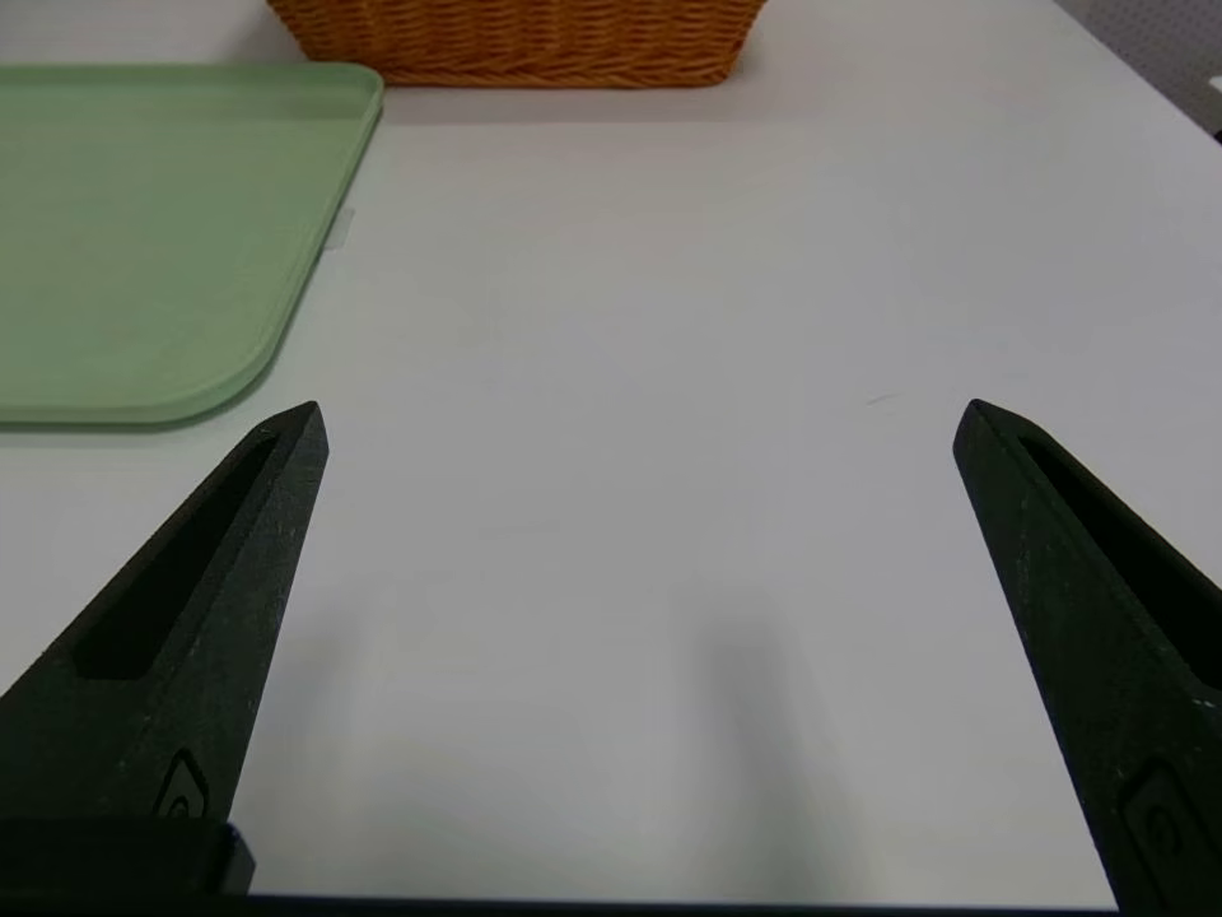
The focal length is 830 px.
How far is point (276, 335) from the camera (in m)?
0.283
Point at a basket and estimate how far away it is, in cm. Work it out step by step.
Location: (438, 42)
Edges: (301, 43), (742, 43)
Apparent size = 742 - 301 = 441 px
Actual size ~ 22.6 cm
Depth = focal length * actual size / apparent size = 830 * 22.6 / 441 = 42.5 cm
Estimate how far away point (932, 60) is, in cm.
47.2
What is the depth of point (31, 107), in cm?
42.7
